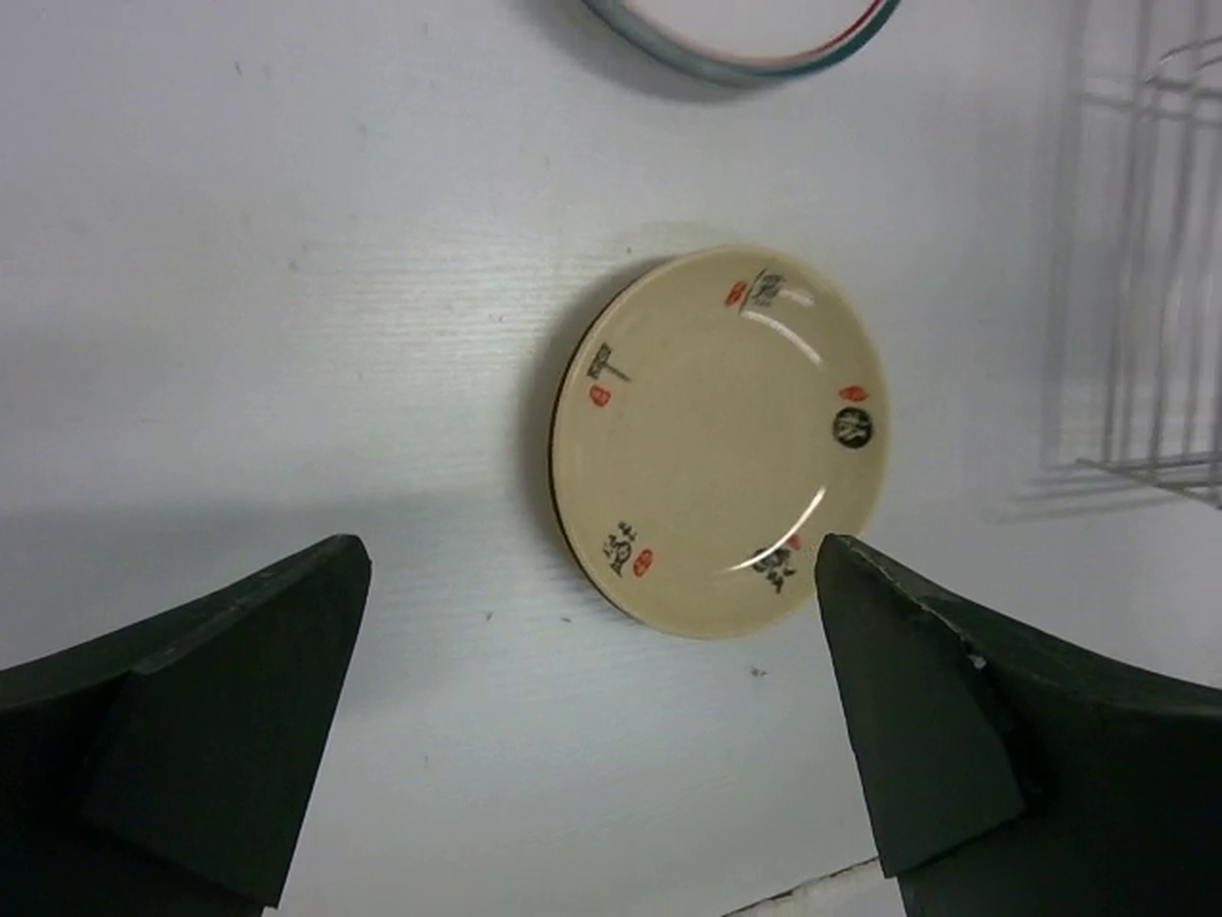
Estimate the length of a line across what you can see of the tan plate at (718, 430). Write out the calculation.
True size ~ 14.5 cm
Edges: (604, 594), (829, 286)
Size in the image = sqrt((829 - 604)**2 + (594 - 286)**2) = 381 px
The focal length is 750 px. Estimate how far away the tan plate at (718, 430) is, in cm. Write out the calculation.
Depth = focal length * true size / size in the image = 750 * 14.5 / 381 = 28.5 cm
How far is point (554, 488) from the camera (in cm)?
25.6
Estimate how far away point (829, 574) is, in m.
0.14
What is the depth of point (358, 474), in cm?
24.3
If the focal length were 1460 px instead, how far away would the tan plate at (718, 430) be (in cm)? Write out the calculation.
Depth = focal length * true size / size in the image = 1460 * 14.5 / 381 = 55.6 cm
